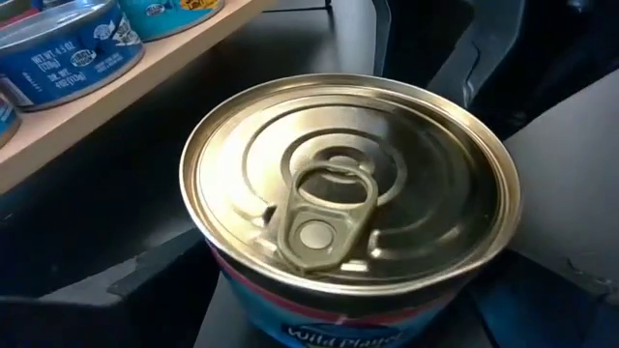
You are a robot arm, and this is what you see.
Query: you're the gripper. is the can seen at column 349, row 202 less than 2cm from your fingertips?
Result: No
